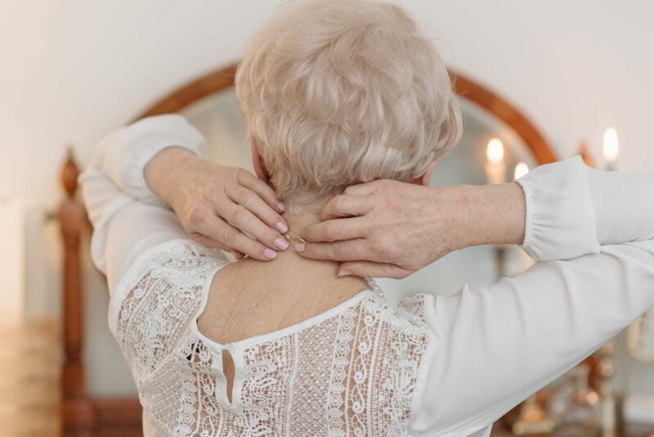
Question: Give me the depth of the mirror at pixel (447, 173). (Unit: cm) Leave out the unit.
Answer: 163

Question: Give me the depth of the wooden mirror frame at pixel (459, 84). (Unit: cm) Leave out the unit.
Answer: 166

Question: Give me the depth of the spot at (337, 52). (Unit: cm) Leave out the unit.
Answer: 87

Question: Give me the depth of the spot at (127, 239). (Unit: cm) Leave out the unit.
Answer: 97

Question: Give me the depth of the spot at (147, 254). (Unit: cm) Leave out the unit.
Answer: 94

Question: Give me the depth of the spot at (57, 3). (Unit: cm) Leave out the unit.
Answer: 163

Question: How much is the distance from the wooden mirror frame at pixel (459, 84) to the mirror at pixel (447, 173), in cm? Leave out the unit.
Answer: 12

Question: How far would I have to move to get from the spot at (57, 3) to the spot at (147, 254) in a straight line, in cm? Leave out the unit.
Answer: 79

